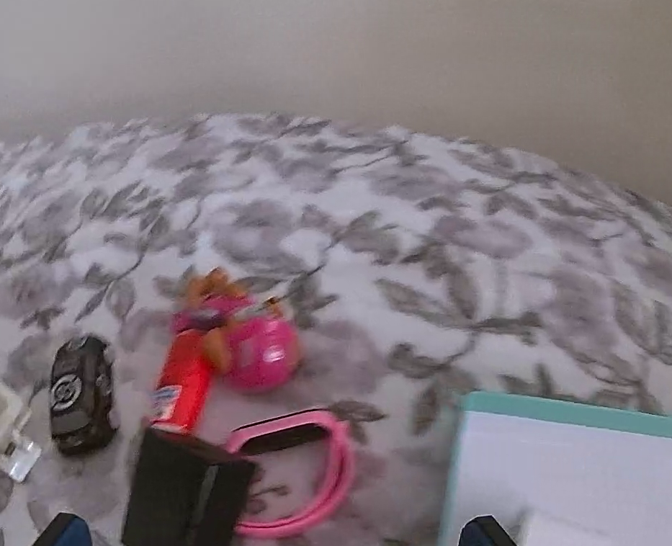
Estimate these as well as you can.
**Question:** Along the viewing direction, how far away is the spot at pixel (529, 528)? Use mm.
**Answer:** Maybe 130 mm.

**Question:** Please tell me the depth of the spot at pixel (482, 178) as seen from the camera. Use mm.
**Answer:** 348 mm.

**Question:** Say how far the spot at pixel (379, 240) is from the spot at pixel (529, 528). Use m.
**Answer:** roughly 0.191 m

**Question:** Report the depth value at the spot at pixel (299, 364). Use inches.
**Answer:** Close to 8.5 in.

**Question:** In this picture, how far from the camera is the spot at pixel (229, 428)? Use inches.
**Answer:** 7.5 in from the camera.

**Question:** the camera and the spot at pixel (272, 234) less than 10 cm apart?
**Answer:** Nope

